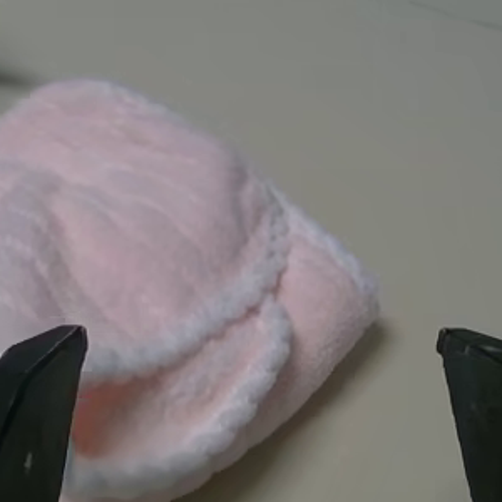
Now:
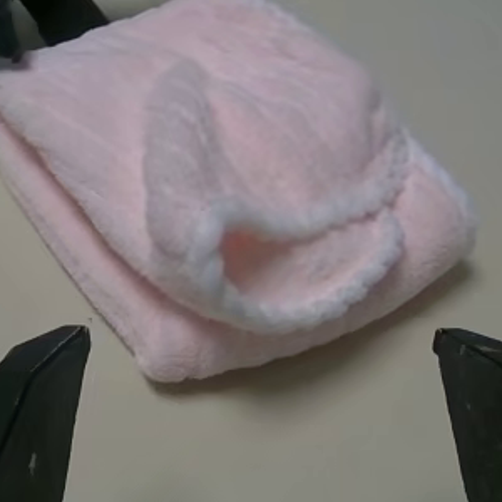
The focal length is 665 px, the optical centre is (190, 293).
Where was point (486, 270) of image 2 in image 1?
[403, 326]
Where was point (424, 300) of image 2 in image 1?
[338, 382]
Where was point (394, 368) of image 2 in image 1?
[313, 479]
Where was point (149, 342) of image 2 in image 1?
out of view
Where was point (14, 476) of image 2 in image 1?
on the gripper
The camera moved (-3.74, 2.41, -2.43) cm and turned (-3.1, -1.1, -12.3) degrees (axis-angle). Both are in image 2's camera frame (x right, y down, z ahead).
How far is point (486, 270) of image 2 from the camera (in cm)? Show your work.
In image 1: (403, 326)
Lens distortion: small
Corrected for the turn = (403, 326) rotated by (3.1, 1.1, 12.3) degrees = (408, 336)
Disparity in x = 408 - 486 = -78 px
Pixels from centre = 408 - 190 = 218 px
Depth = (focal length * move right - pixels from centre * move ahead) / disparity = (665 * (-3.74) - 218 * (-2.43)) / (-78) = (-2487.1 - (-529.74)) / (-78) = -1957.36 / (-78) = 25.1 cm
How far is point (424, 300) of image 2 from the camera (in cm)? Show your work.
In image 1: (338, 382)
Lens distortion: small
Corrected for the turn = (338, 382) rotated by (3.1, 1.1, 12.3) degrees = (332, 377)
Disparity in x = 332 - 424 = -92 px
Pixels from centre = 332 - 190 = 142 px
Depth = (focal length * move right - pixels from centre * move ahead) / disparity = (665 * (-3.74) - 142 * (-2.43)) / (-92) = (-2487.1 - (-345.06)) / (-92) = -2142.04 / (-92) = 23.3 cm
